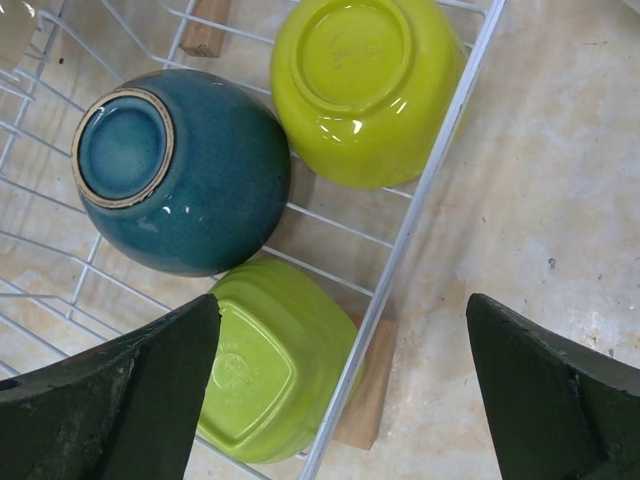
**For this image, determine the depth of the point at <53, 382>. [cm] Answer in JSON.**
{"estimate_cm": 7.8}

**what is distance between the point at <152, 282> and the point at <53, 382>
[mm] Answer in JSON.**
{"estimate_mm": 252}

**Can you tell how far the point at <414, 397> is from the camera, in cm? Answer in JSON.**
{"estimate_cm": 25.2}

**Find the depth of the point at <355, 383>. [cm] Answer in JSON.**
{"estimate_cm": 24.0}

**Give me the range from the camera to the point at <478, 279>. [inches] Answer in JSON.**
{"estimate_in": 9.7}

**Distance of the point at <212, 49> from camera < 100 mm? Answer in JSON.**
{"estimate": false}

